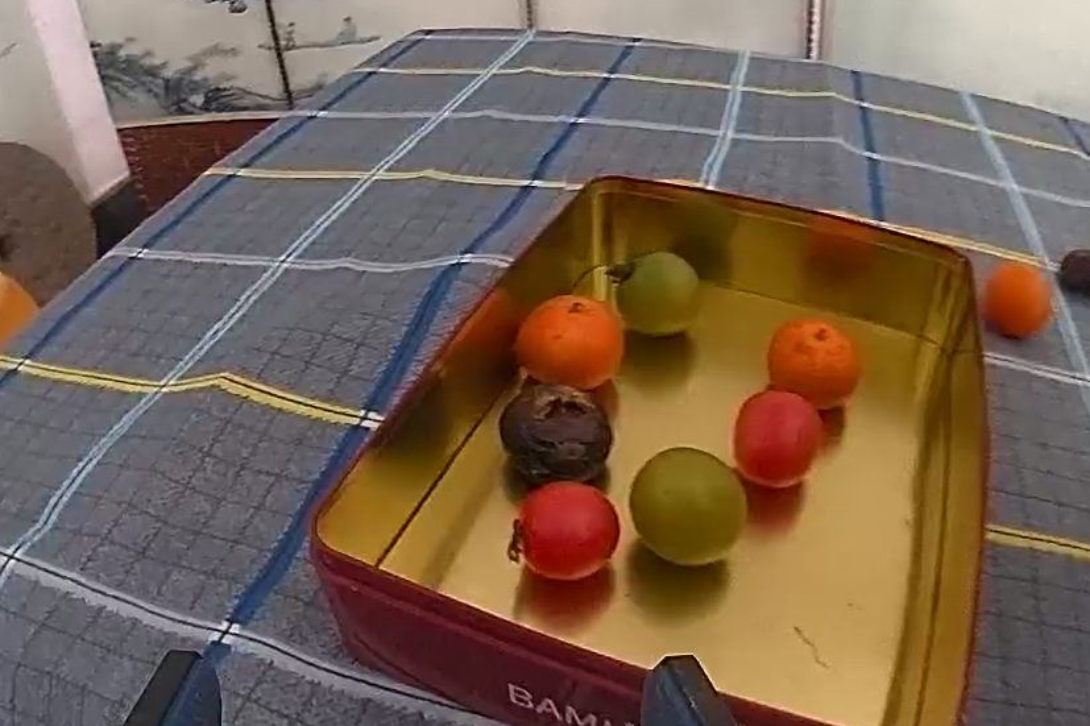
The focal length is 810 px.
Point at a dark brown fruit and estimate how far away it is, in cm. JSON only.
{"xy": [558, 438], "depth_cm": 26.7}
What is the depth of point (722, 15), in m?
0.928
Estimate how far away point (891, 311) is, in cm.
31.4
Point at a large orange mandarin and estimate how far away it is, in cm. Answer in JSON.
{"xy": [1019, 295], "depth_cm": 29.3}
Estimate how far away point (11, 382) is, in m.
0.380
